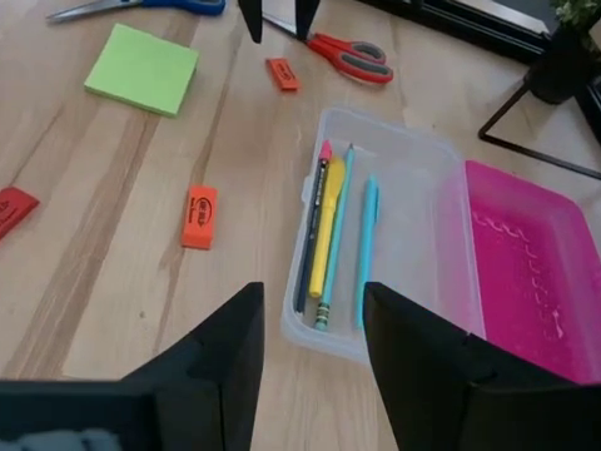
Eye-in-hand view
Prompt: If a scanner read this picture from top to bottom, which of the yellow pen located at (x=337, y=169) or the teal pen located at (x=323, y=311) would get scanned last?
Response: The teal pen.

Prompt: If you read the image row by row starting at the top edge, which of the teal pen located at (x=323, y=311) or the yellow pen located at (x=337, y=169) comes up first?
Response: The yellow pen.

